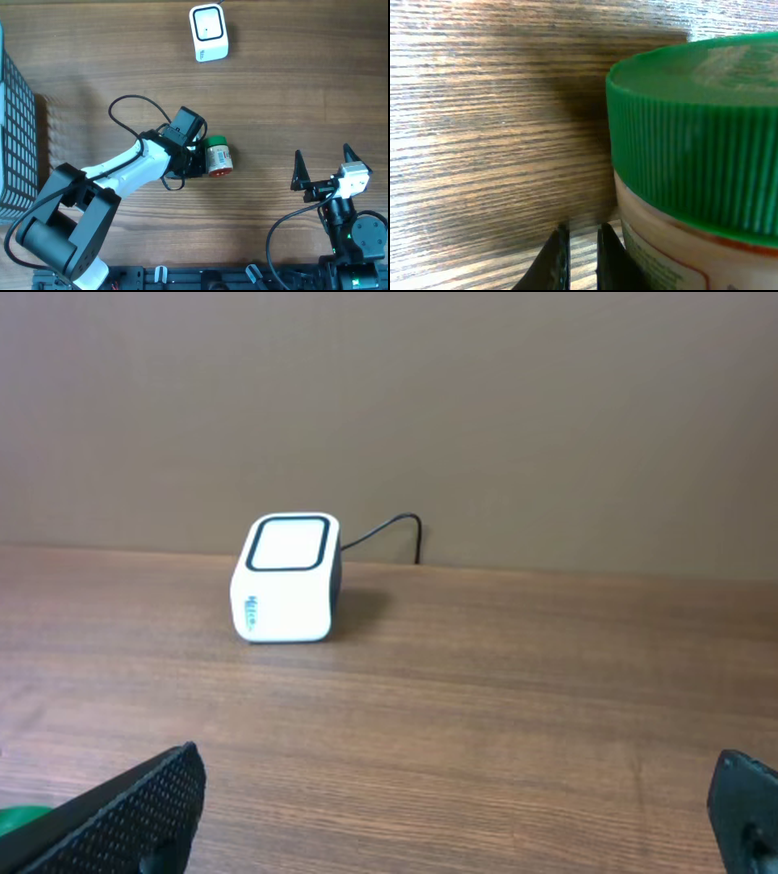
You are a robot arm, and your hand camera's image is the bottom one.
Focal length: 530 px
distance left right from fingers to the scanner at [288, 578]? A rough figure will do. 6 inches left
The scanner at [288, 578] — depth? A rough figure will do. 18 inches
